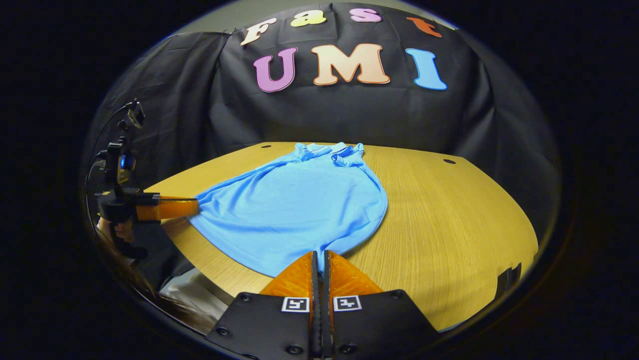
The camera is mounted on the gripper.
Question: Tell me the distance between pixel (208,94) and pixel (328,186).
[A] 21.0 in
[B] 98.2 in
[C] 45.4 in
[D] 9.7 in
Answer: C

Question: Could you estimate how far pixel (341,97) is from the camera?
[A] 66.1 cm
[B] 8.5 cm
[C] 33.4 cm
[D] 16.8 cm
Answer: A

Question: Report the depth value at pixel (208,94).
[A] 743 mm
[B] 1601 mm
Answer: A

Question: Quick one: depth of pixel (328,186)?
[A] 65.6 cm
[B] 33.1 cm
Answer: B

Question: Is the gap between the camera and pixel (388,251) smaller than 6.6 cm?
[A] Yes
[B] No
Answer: B

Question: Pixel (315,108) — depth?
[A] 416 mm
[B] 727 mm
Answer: B

